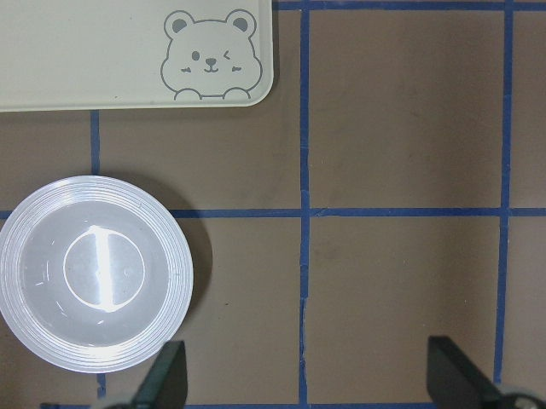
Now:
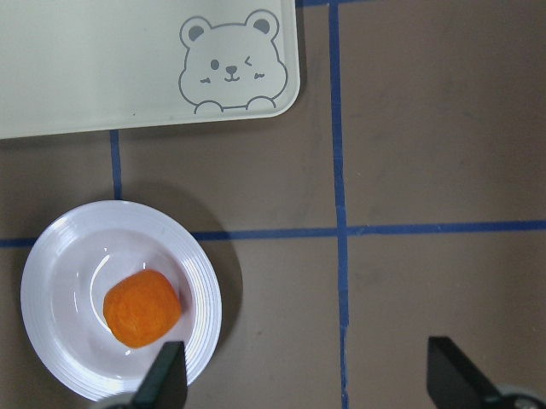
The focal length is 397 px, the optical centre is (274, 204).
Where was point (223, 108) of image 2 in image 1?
[201, 96]
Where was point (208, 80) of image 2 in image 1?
[189, 70]
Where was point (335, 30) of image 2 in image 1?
[306, 33]
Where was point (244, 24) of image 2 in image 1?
[224, 21]
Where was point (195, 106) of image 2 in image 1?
[175, 92]
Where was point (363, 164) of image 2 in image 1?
[326, 153]
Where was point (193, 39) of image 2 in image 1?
[176, 31]
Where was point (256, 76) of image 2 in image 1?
[233, 69]
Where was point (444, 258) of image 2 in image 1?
[393, 239]
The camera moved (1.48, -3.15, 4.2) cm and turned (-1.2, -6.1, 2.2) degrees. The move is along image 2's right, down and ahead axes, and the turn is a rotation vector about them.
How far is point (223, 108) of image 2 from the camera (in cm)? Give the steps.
Same point in image 1: (201, 96)
Lens distortion: small
With the camera's turn undone = (201, 96) rotated by (1.2, 6.1, -2.2) degrees = (240, 91)
Parallax in x = 240 - 223 = 17 px
Pixels from centre = 240 - 274 = -34 px
Depth = (focal length * move right - pixels from centre * move ahead) / parallax = (397 * 1.48 - (-34) * 4.2) / 17 = (587.56 - (-142.8)) / 17 = 730.36 / 17 = 43.0 cm
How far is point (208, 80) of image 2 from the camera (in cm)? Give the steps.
Same point in image 1: (189, 70)
Lens distortion: small
With the camera's turn undone = (189, 70) rotated by (1.2, 6.1, -2.2) degrees = (227, 66)
Parallax in x = 227 - 208 = 19 px
Pixels from centre = 227 - 274 = -47 px
Depth = (focal length * move right - pixels from centre * move ahead) / parallax = (397 * 1.48 - (-47) * 4.2) / 19 = (587.56 - (-197.4)) / 19 = 784.96 / 19 = 41.3 cm
